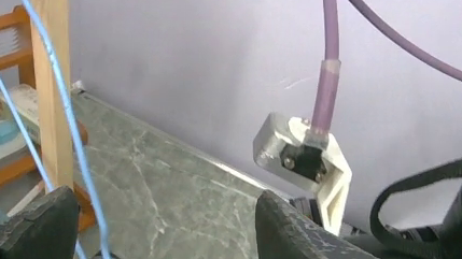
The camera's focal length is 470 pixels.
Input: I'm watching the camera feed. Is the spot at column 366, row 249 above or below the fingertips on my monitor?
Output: Below.
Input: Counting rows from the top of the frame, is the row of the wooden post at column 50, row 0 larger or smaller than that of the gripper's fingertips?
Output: Smaller.
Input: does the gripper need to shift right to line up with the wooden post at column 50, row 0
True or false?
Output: False.
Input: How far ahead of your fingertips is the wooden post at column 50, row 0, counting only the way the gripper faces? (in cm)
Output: 13.2 cm.
